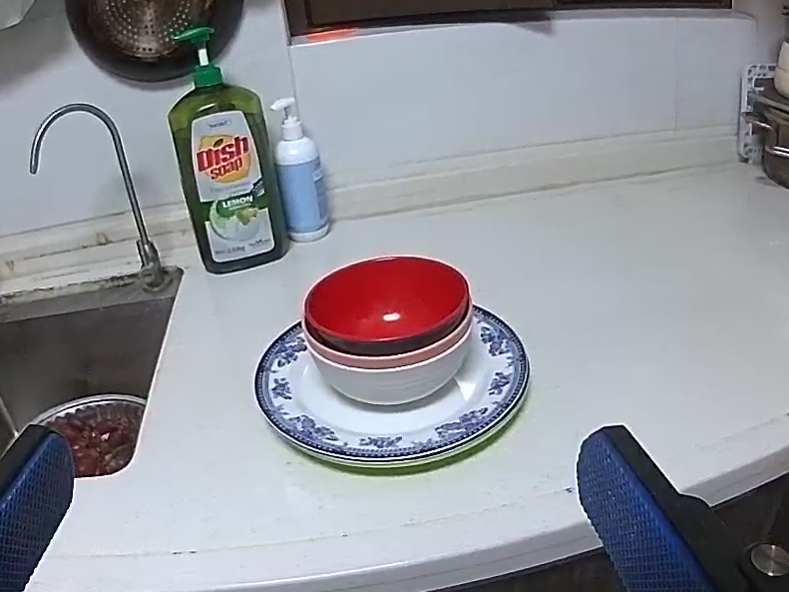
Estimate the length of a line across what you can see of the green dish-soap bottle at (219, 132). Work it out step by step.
Real size ~ 28.0 cm
Edge pixels: (197, 27), (248, 268)
Apparent size = sqrt((248 - 197)**2 + (268 - 27)**2) = 246 px
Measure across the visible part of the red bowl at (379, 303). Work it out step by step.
Real size ~ 11.8 cm
Edge pixels: (303, 312), (470, 299)
Apparent size = sqrt((470 - 303)**2 + (312 - 299)**2) = 168 px
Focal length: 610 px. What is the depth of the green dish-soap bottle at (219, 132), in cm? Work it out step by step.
Distance from the camera = focal length * real size / apparent size = 610 * 28.0 / 246 = 69.4 cm
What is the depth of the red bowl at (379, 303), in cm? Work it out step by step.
Distance from the camera = focal length * real size / apparent size = 610 * 11.8 / 168 = 42.8 cm
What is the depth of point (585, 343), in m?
0.484
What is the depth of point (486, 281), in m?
0.606
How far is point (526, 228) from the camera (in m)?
0.705
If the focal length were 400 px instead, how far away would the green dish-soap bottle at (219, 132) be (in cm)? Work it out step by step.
Distance from the camera = focal length * real size / apparent size = 400 * 28.0 / 246 = 45.5 cm
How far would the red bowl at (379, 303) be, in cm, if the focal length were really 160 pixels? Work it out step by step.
Distance from the camera = focal length * real size / apparent size = 160 * 11.8 / 168 = 11.2 cm
